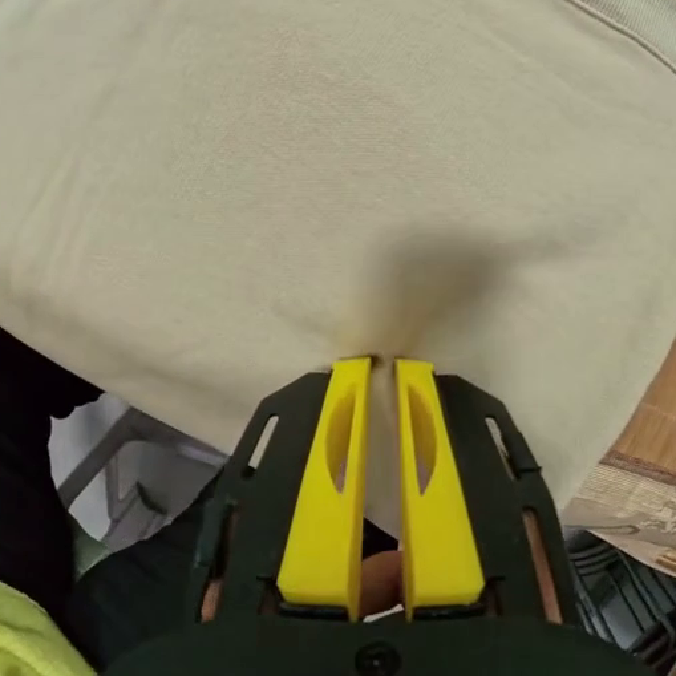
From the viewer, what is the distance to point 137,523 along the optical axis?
0.835 meters

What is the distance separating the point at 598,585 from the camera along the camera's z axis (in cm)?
87.5

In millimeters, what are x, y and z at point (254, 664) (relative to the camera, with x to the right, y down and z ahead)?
(-14, 47, 40)

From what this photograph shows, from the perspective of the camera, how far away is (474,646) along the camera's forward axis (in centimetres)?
3.9

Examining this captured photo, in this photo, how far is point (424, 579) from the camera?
56 millimetres

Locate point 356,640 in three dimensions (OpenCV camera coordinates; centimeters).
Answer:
(0.2, 4.4, 4.3)

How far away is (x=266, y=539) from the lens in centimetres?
6.6

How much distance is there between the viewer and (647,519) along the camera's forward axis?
0.693 ft

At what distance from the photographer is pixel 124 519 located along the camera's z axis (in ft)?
2.627

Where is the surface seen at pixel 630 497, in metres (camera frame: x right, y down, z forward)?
(0.219, 0.116, 0.206)

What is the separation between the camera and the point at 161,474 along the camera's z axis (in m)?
0.860

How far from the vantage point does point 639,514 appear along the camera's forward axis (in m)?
0.210
